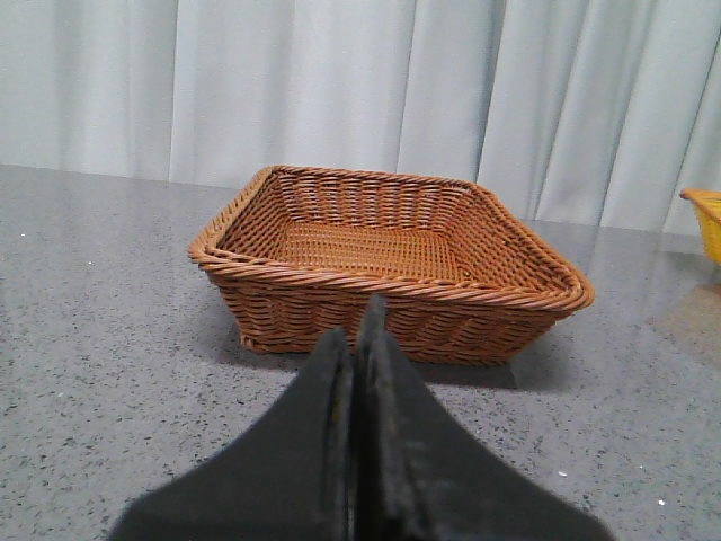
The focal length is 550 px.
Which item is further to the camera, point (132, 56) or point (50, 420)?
point (132, 56)

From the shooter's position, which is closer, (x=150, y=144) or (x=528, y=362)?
(x=528, y=362)

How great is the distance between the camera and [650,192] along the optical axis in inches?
31.41

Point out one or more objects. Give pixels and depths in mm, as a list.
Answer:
- brown wicker basket (389,254): 539 mm

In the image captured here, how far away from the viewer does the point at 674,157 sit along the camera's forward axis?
782 mm

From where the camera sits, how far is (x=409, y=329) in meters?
0.328

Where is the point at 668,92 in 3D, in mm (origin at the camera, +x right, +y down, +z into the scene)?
(416, -206, 754)

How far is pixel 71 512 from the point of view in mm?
216

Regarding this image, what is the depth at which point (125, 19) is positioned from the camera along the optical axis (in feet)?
2.340

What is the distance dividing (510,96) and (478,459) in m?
0.738

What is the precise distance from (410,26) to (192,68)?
0.293 m

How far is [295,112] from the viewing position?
2.484 feet

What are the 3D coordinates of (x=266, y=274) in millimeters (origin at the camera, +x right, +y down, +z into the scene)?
(-51, 16, 298)

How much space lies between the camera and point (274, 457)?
0.218ft

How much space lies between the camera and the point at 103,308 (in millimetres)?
389

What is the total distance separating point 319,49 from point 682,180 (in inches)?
21.42

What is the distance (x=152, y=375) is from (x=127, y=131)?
54.8cm

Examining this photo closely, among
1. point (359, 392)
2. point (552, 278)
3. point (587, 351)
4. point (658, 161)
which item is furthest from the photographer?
point (658, 161)
